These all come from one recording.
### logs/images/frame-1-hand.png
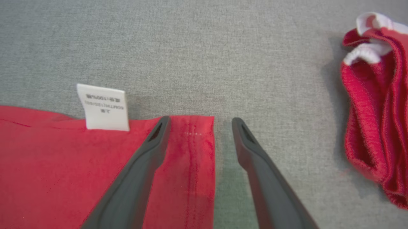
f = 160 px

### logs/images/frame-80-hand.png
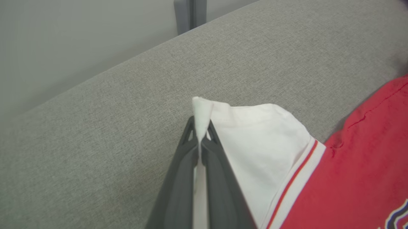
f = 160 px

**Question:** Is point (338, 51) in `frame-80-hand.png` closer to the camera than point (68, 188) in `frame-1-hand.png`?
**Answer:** No.

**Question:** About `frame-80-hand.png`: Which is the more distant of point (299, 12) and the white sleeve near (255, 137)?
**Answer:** Point (299, 12).

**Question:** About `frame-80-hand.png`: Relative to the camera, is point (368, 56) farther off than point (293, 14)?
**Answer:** No.

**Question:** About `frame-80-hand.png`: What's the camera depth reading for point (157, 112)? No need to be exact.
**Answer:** Approximately 18 cm.

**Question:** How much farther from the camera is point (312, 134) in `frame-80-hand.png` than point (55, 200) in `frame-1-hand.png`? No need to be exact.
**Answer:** 6 cm.

